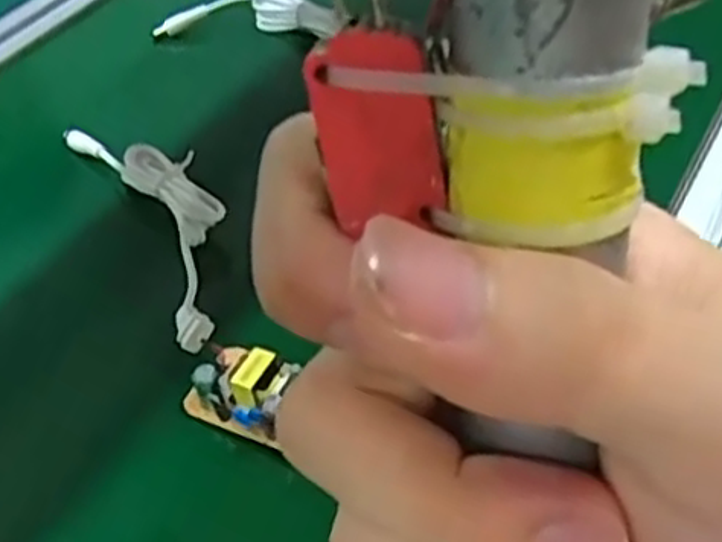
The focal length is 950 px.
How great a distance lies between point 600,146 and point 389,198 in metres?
0.030

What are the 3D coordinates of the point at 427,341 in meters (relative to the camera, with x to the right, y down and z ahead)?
(0.008, 0.008, 0.110)

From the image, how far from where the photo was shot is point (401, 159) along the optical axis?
0.425ft

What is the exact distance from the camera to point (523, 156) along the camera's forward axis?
119mm

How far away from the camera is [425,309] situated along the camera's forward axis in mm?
110

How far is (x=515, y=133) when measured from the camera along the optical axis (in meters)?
0.117

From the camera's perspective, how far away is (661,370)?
11.7 cm

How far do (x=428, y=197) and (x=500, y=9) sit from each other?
0.096 feet

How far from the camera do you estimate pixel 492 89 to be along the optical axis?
0.379 ft

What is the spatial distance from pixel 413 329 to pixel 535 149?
0.091ft

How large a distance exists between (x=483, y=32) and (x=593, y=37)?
0.041 ft

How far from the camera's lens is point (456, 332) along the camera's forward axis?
0.363 feet

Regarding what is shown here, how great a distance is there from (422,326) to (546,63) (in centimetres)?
3.4

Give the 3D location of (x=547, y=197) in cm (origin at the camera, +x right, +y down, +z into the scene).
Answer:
(2.3, -0.9, 12.1)

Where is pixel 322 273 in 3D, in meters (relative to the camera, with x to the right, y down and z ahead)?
(-0.005, 0.000, 0.133)

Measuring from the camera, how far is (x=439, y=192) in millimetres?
131

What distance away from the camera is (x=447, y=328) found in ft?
0.363
